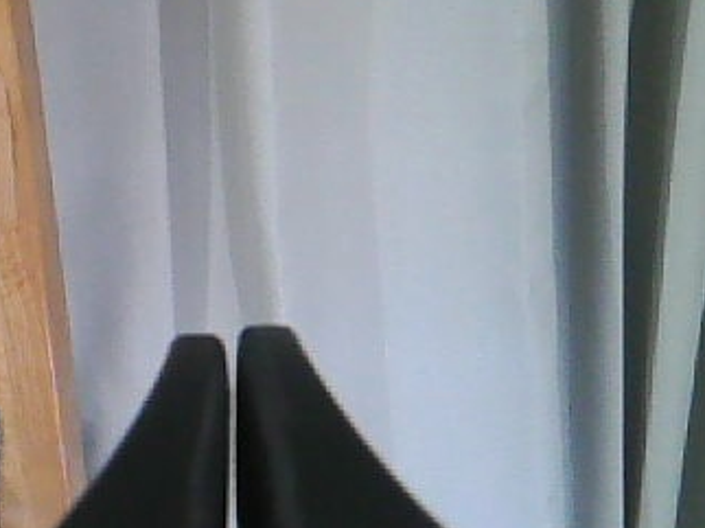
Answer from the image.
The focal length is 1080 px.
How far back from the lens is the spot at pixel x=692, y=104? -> 0.973 metres.
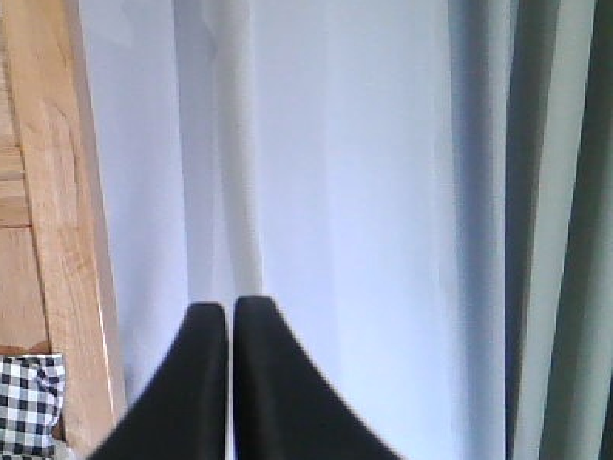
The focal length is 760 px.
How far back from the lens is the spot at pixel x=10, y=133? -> 0.733 metres.
